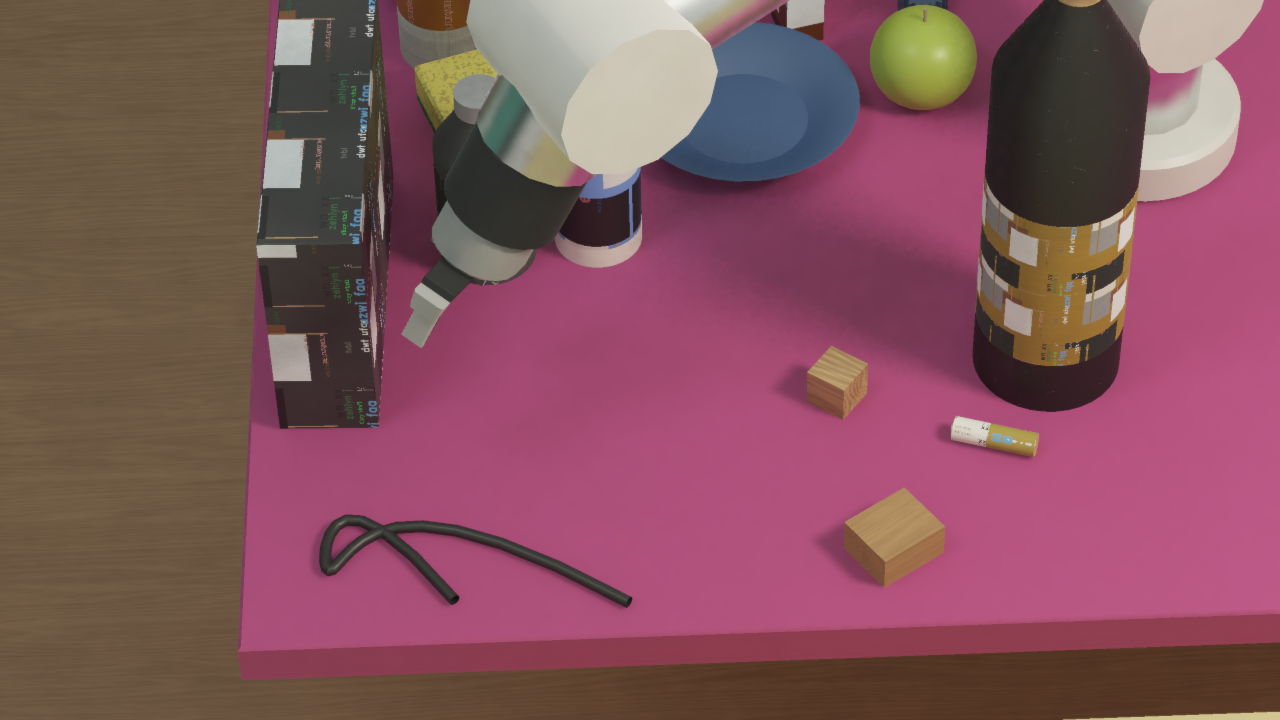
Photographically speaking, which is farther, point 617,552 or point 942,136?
point 942,136

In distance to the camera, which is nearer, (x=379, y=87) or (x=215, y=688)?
(x=379, y=87)

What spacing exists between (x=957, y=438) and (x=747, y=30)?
1.194 ft

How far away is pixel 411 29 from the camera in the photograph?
2.471 m

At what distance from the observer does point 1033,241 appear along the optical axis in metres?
2.184

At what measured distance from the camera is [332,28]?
229.2 centimetres

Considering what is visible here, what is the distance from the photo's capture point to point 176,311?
140.02 inches

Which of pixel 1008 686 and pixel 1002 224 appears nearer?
pixel 1002 224

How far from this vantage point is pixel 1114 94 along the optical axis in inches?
83.18

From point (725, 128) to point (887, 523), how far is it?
0.358 meters

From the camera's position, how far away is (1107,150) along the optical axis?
83.93 inches

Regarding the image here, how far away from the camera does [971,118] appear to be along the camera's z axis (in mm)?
2456

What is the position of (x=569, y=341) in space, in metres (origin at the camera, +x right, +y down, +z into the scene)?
(-0.043, -0.011, 2.329)

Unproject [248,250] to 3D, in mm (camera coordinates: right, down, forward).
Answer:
(-367, -103, 3609)

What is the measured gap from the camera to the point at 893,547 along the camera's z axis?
2185mm

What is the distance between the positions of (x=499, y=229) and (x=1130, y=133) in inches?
13.92

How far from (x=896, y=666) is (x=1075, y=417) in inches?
39.57

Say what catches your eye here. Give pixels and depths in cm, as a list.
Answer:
- battery (994, 436): 225.5 cm
- cube (837, 382): 226.8 cm
